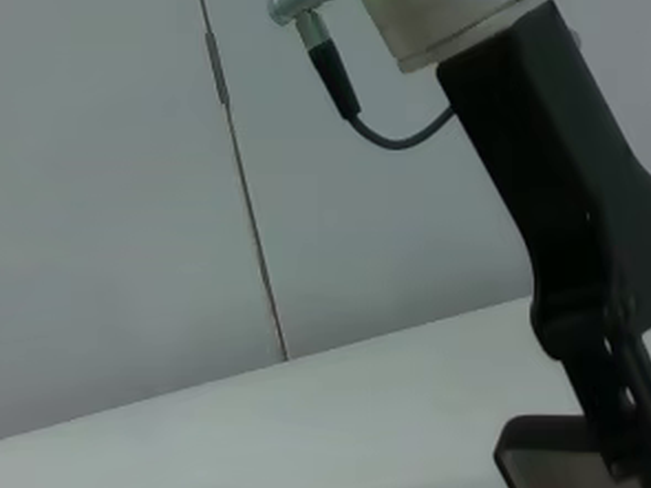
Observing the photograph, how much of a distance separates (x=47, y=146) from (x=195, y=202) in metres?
0.089

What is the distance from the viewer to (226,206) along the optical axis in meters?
0.760

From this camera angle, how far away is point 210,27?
0.731 meters

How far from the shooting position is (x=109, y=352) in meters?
0.773

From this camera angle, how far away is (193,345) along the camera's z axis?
2.561ft

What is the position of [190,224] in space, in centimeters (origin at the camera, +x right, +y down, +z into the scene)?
(-7.7, -1.1, 76.0)

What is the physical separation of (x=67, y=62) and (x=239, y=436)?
0.223 m

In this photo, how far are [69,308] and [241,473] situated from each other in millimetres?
173

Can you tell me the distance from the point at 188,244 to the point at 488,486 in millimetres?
252

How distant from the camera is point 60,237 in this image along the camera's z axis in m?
0.750

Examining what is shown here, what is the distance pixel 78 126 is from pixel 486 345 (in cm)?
25.8

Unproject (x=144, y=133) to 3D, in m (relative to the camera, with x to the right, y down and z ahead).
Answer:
(-0.101, -0.062, 0.740)

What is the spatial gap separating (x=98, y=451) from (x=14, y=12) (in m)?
0.241

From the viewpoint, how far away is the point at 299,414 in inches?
27.83

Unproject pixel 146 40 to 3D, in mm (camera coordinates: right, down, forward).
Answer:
(-98, -111, 726)

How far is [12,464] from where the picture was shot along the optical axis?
717mm

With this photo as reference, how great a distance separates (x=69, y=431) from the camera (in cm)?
74.4

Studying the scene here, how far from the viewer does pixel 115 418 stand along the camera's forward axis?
0.754 metres
